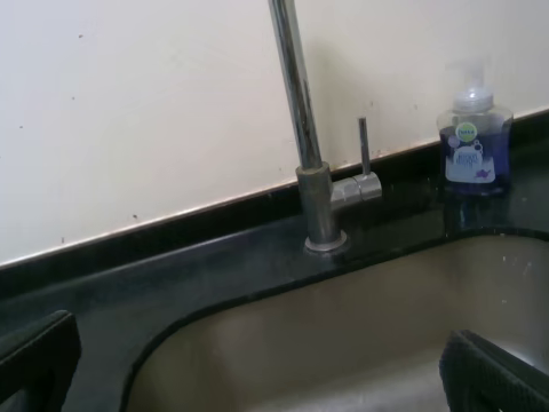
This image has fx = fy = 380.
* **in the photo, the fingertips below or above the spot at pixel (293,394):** above
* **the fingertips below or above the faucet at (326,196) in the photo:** below
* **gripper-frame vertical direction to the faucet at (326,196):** down
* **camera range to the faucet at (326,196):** 421 millimeters
